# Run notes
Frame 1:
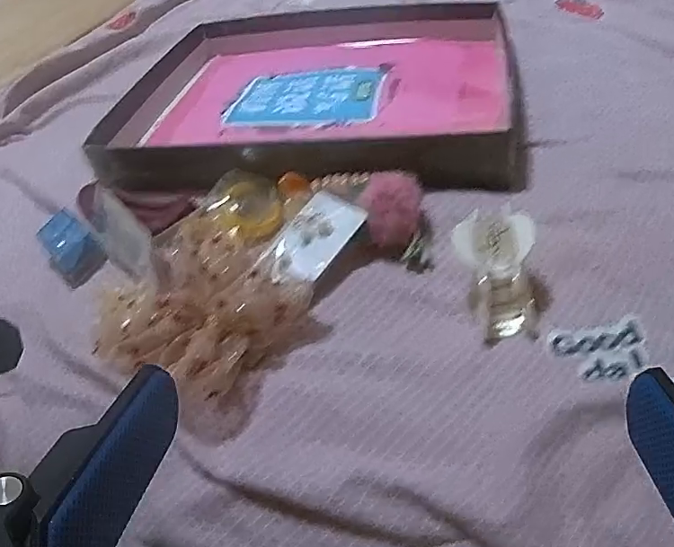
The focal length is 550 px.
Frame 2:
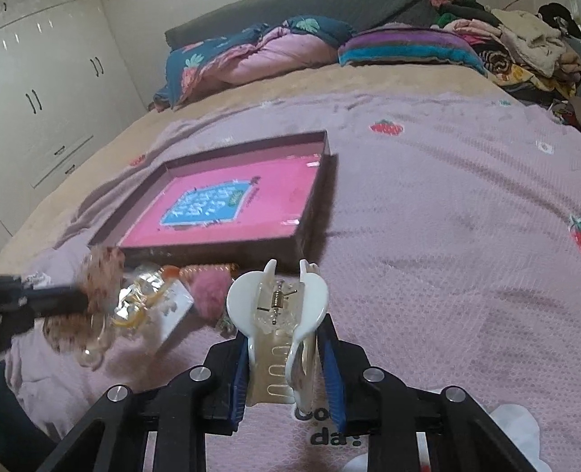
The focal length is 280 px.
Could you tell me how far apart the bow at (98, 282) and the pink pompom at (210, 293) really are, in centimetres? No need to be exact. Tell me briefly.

The distance is about 9cm.

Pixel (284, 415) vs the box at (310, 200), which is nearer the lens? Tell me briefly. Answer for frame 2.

Pixel (284, 415) is closer.

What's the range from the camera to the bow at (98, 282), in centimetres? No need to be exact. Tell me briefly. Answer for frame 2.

The bow at (98, 282) sits about 15cm away.

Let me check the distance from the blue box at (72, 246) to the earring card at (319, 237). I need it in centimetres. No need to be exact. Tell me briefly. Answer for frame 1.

approx 17cm

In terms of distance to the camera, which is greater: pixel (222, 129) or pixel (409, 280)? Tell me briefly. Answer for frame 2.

Pixel (222, 129) is the more distant one.

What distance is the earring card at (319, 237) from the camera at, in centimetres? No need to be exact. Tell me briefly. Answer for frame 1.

That's 29cm.

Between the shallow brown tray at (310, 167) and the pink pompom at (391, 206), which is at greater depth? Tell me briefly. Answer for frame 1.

The shallow brown tray is the farther one.

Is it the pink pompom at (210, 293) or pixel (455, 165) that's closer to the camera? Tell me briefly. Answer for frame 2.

The pink pompom at (210, 293) is the nearer one.

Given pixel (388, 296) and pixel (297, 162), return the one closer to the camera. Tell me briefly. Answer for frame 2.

It's pixel (388, 296).

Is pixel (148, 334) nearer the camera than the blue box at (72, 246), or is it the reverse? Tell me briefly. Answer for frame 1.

Pixel (148, 334) is in front.

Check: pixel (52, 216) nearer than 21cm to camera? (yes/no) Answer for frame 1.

No.

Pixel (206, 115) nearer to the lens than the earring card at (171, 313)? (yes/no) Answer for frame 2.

No.

